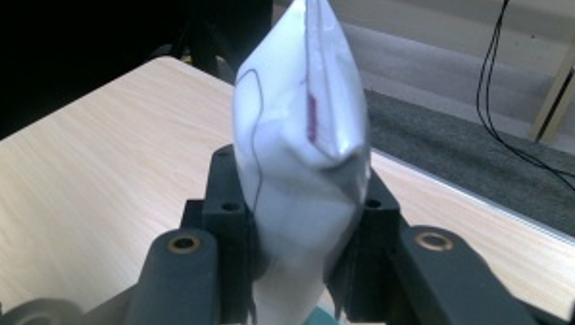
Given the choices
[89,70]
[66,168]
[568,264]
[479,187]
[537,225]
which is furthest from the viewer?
[479,187]

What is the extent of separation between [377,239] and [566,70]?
150.8 cm

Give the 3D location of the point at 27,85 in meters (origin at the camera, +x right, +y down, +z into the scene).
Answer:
(-0.627, -0.186, 0.944)

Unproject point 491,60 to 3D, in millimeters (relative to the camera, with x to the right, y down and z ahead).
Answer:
(661, -334, 1425)

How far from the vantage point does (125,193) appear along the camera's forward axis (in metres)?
0.474

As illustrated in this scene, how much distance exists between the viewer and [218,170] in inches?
3.70

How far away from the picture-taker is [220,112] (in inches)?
22.91

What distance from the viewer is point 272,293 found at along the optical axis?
0.298 feet

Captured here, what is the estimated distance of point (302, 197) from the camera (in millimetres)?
74

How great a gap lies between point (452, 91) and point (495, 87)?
0.519ft

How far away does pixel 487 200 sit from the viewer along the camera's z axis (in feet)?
4.407

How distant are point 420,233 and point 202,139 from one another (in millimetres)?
485

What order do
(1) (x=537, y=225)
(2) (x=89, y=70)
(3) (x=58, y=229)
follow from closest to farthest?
1. (3) (x=58, y=229)
2. (2) (x=89, y=70)
3. (1) (x=537, y=225)

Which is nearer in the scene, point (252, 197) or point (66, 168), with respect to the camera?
point (252, 197)

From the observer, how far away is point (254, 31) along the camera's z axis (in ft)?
4.873

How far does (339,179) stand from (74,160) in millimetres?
529

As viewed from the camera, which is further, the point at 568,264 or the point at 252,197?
the point at 568,264

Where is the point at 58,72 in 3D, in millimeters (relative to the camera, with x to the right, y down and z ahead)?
(-583, -230, 1005)

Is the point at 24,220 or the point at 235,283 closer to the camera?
the point at 235,283

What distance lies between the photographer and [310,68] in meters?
0.072

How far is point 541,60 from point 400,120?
1.560 ft

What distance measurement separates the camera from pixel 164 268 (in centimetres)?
6.3

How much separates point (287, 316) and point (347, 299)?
17 millimetres
